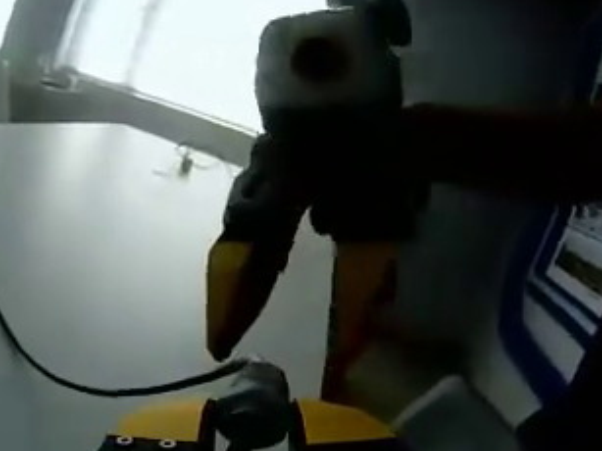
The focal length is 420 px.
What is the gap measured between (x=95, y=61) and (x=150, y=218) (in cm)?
231.4

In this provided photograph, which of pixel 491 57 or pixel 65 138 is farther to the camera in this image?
pixel 491 57

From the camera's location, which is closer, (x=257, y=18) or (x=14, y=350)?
(x=14, y=350)

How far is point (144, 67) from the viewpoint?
2506mm

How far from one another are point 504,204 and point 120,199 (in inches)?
81.31

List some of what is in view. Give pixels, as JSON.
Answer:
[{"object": "small pale cable gland", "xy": [250, 404]}]

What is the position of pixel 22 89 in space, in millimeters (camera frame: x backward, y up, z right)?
(-1901, 789, -1584)

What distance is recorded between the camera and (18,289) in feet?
1.455

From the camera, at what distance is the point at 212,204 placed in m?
1.182

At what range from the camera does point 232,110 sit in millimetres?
2484

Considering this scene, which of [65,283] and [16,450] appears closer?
[16,450]

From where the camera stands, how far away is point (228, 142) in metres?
2.466

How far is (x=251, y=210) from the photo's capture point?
18.8 cm

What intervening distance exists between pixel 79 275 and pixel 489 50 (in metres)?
2.335

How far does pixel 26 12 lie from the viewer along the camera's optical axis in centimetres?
247.6

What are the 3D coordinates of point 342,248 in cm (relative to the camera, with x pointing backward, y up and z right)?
(-16.9, -0.9, 1.7)

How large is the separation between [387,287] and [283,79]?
0.373 ft

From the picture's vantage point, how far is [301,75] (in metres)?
0.196
